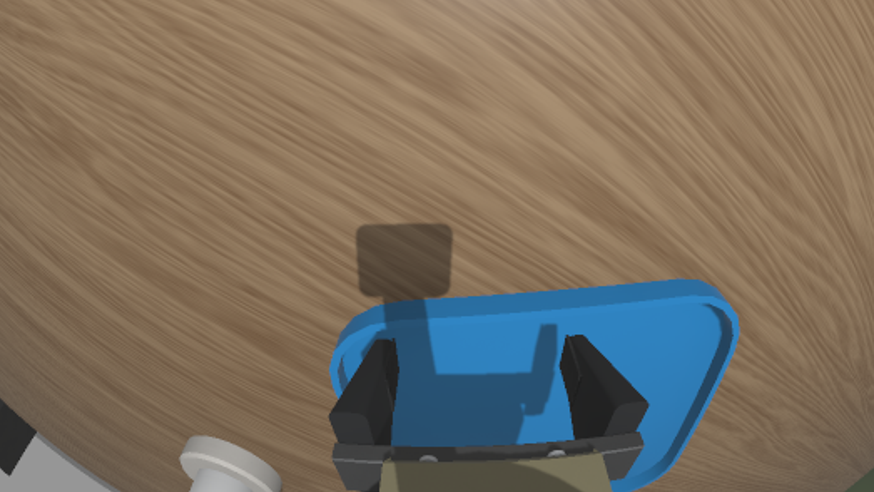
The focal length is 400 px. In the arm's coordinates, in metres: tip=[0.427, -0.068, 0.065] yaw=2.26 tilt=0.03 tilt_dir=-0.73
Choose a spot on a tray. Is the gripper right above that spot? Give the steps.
Tray: pixel (522, 363)
Spot straight below the gripper: (479, 319)
Error right in the image ≈ 0.023 m
Error up in the image ≈ -0.038 m
Image right, in the arm's axes = (cos(yaw), sin(yaw)) = (cos(2.26), sin(2.26)) = (-0.636, 0.772)
Image up, in the arm's axes = (-sin(yaw), cos(yaw)) = (-0.772, -0.636)
Move = error right × image right + error up × image up = 0.023 × (-0.636, 0.772) + (-0.038) × (-0.772, -0.636) = (0.015, 0.042) m
New position = tip + move = (0.427, -0.068) + (0.015, 0.042) = (0.442, -0.026) m
Length of the move = √(0.015² + 0.042²) = 0.045 m
Lined up (within 0.02 m)? 0.045 ≥ 0.02, so no
